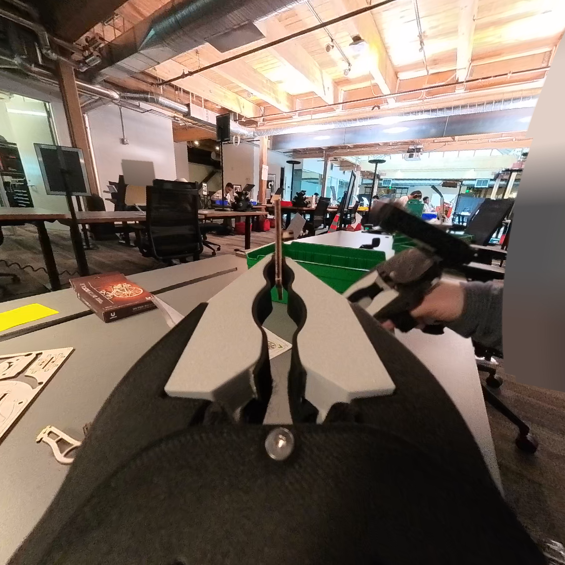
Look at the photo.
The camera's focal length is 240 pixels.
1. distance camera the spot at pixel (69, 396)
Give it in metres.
Close to 0.254 metres.
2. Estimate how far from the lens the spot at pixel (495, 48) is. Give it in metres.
3.838 metres or so.
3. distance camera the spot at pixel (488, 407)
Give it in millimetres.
It's roughly 1131 millimetres from the lens.
